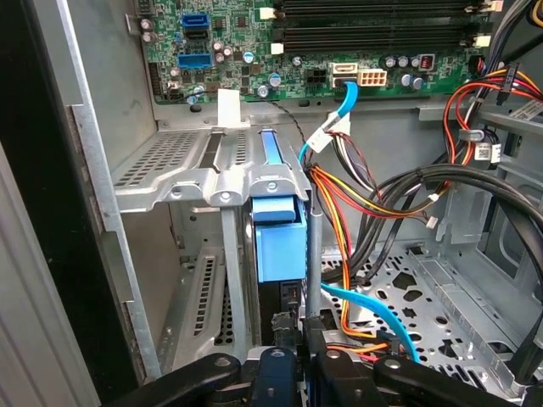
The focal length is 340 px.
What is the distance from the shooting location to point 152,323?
203mm

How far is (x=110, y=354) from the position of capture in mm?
138

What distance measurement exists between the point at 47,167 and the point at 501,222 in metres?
0.345

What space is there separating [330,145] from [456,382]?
0.702 ft

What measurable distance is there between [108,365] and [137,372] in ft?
0.043

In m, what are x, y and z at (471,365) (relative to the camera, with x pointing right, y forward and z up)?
(0.128, 0.213, -0.101)

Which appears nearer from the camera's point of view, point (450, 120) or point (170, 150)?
point (170, 150)

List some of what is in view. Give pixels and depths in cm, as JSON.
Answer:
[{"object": "disk", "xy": [280, 242], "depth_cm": 14.1}]

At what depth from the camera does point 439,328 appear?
242 mm

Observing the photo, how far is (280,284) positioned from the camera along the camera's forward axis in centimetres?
15.5

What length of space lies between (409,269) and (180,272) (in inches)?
8.19

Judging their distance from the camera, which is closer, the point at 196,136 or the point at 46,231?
the point at 46,231

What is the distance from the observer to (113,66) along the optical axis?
0.188 m

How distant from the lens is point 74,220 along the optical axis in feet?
0.369

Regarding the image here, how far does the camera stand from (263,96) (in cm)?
25.0

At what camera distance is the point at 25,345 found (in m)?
0.360

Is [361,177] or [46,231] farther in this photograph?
[361,177]

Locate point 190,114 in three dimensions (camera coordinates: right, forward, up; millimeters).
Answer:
(-63, 262, 73)
